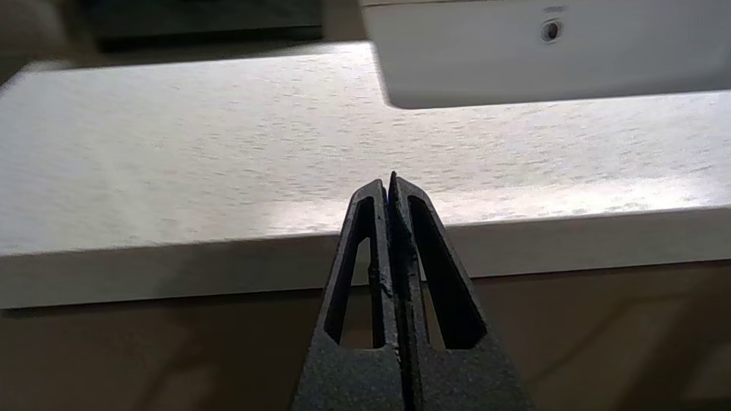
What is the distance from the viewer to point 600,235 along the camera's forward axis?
267mm

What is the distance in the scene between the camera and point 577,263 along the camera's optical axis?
278mm

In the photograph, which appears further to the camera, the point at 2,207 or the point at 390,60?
the point at 390,60

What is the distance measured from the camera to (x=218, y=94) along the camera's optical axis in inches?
15.05

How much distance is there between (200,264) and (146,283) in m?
0.035

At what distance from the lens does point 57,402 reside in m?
0.325

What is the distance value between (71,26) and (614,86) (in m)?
0.660

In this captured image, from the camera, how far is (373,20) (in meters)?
0.607

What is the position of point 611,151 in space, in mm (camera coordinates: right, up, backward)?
(151, 33, -309)

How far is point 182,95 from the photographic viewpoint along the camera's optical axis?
1.260 ft

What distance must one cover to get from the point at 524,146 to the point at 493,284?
0.297 feet

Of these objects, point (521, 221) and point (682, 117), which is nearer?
point (521, 221)

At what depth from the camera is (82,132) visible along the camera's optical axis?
342 millimetres

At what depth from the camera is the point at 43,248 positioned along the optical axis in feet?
0.819

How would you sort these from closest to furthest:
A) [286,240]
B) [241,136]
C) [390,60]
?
[286,240]
[241,136]
[390,60]

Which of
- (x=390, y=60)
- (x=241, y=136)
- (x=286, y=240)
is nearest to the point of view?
(x=286, y=240)

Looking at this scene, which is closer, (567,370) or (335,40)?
(567,370)

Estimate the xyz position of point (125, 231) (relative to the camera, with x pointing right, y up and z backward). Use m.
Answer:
(-0.128, -0.014, -0.258)

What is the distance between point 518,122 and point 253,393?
10.25 inches

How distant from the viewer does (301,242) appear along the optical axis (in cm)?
25.4

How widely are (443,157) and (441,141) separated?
0.019m

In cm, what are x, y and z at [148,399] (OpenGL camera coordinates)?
(-15.0, -13.4, -33.1)

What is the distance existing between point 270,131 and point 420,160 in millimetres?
106
